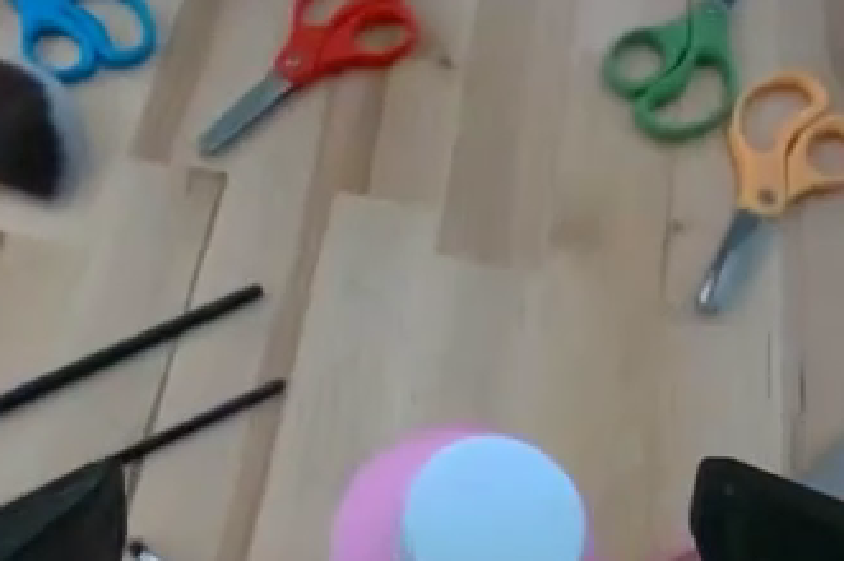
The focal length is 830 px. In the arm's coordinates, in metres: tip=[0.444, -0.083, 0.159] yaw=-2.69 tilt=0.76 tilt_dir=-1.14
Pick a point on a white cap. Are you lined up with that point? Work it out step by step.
White cap: pixel (493, 518)
Going straight down, the gripper lands at: (403, 515)
Error right in the image ~ 0.013 m
Error up in the image ~ -0.001 m
Image right, in the arm's axes = (cos(yaw), sin(yaw)) = (cos(-2.69), sin(-2.69)) = (-0.900, -0.436)
Image up, in the arm's axes = (-sin(yaw), cos(yaw)) = (0.436, -0.900)
Move = error right * image right + error up * image up = 0.013 * (-0.900, -0.436) + (-0.001) * (0.436, -0.900) = (-0.012, -0.005) m
New position = tip + move = (0.444, -0.083) + (-0.012, -0.005) = (0.432, -0.088) m
Distance to move = sqrt((-0.012)**2 + (-0.005)**2) = 0.013 m
Lined up (within 0.02 m)? 0.013 < 0.02, so yes
